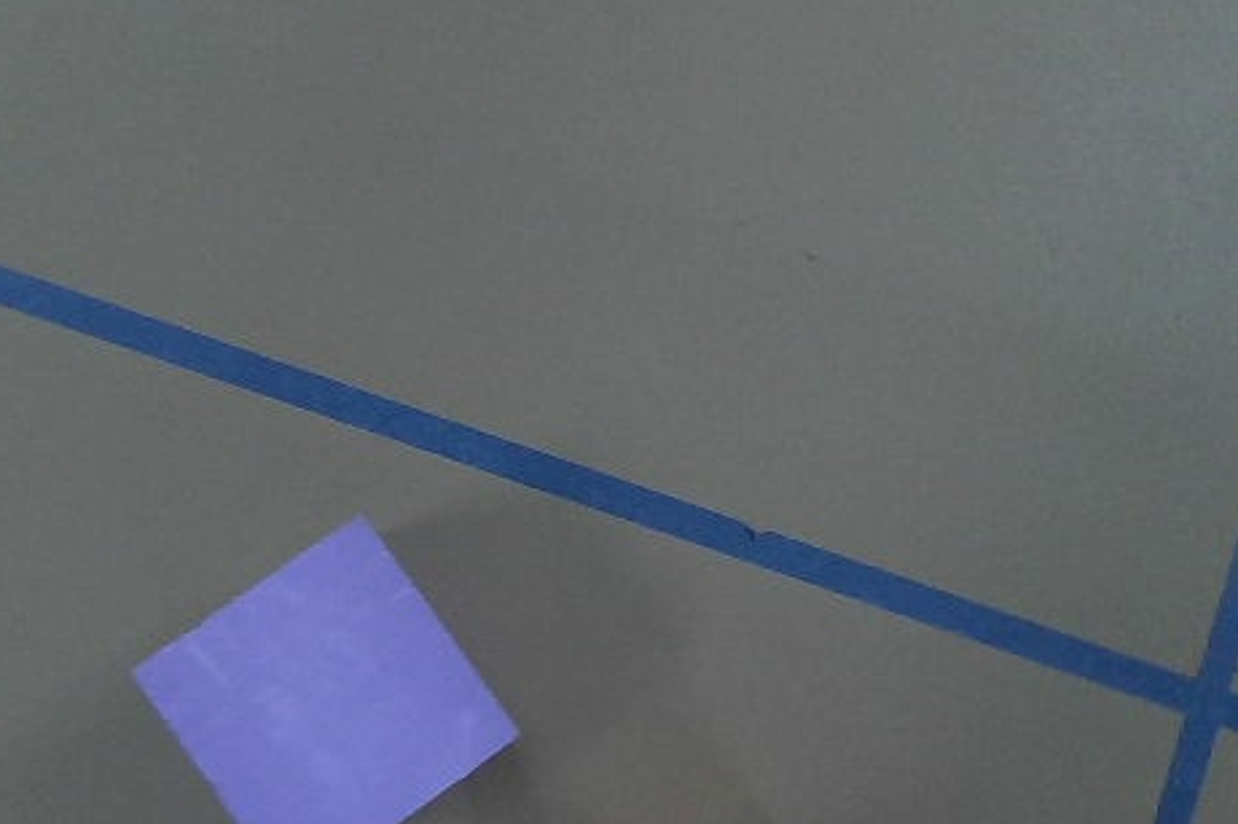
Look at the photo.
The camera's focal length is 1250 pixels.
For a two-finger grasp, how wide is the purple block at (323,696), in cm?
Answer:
5.8 cm
